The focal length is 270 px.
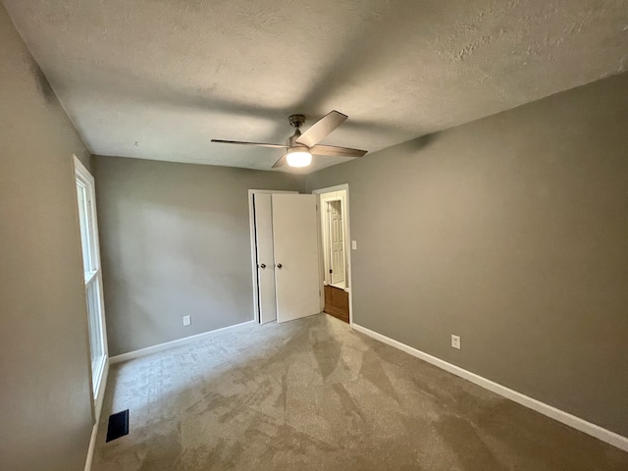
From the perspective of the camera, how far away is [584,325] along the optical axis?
5.82ft

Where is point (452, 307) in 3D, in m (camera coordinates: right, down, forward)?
(1.29, 0.67, 2.50)

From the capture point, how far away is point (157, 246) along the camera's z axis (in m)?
3.15

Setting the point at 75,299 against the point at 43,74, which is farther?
the point at 75,299

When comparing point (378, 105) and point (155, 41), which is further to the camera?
point (378, 105)

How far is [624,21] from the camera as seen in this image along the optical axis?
3.70ft

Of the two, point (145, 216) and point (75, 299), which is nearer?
point (75, 299)

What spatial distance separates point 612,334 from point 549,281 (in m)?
0.42

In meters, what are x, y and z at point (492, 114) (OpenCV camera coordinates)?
(1.39, -0.95, 2.11)

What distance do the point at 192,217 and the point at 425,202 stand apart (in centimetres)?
270

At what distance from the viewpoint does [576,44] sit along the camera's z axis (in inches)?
50.3

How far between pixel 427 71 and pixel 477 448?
2.29m

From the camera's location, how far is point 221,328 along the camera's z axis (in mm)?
3594

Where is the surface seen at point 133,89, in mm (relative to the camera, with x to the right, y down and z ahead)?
(-1037, -839, 1553)

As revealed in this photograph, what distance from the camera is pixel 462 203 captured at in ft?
7.73

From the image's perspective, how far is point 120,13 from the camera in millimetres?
1002

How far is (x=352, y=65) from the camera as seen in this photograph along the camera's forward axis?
4.56 ft

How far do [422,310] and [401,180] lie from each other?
138 centimetres

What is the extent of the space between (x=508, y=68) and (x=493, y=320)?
1828 millimetres

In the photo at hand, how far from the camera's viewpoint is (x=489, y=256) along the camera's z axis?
221 cm

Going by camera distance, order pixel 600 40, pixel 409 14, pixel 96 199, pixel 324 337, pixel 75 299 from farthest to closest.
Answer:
pixel 324 337 → pixel 96 199 → pixel 75 299 → pixel 600 40 → pixel 409 14

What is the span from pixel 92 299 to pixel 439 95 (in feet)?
11.4

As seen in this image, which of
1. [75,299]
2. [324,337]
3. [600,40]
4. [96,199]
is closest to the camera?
[600,40]
